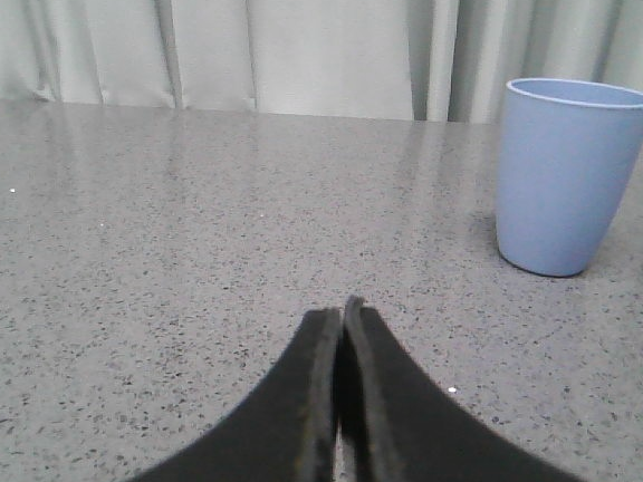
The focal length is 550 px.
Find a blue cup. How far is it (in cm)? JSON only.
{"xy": [570, 133], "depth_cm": 28.2}
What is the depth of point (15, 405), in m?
0.211
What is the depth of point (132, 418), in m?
0.208
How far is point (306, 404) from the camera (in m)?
0.077
